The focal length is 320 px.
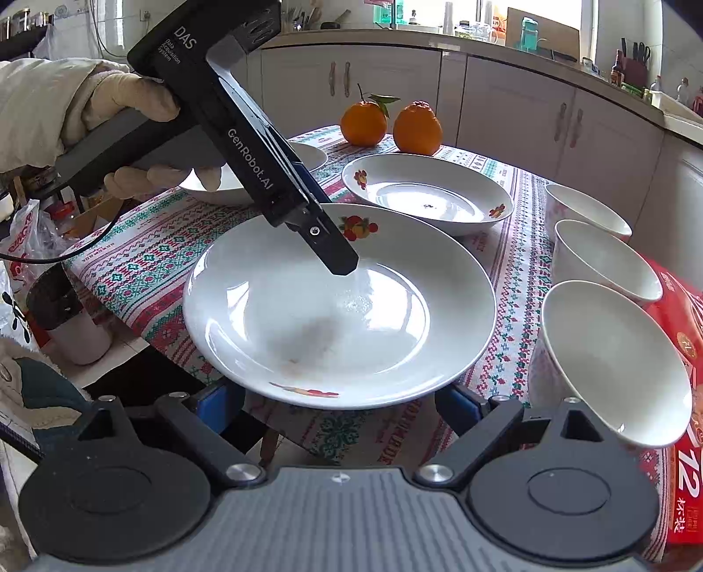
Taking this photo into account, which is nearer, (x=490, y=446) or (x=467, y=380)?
(x=490, y=446)

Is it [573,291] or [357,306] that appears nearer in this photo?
[573,291]

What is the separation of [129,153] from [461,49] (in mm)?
1078

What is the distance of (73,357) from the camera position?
75.0 centimetres

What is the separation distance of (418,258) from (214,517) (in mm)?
215

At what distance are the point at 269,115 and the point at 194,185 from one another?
1.15 m

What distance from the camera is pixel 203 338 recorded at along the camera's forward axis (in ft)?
0.44

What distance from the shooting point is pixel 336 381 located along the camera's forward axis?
0.16 metres

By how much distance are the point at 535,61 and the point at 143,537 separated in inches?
47.39

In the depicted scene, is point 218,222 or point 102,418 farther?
point 218,222

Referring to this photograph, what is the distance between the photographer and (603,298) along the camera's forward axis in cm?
15.4

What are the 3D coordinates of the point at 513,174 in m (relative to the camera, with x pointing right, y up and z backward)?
(0.303, 0.223, -0.482)

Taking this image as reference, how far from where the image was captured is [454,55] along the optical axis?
0.81 metres

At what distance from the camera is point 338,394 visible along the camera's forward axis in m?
0.14

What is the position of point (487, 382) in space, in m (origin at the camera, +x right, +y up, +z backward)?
(0.085, -0.046, -0.171)

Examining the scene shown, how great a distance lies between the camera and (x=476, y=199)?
33.9 cm

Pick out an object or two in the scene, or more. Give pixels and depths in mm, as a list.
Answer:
- fruit motif (356,228): 255 mm
- table (132,264): 248 mm

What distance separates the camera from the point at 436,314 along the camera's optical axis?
19.9cm
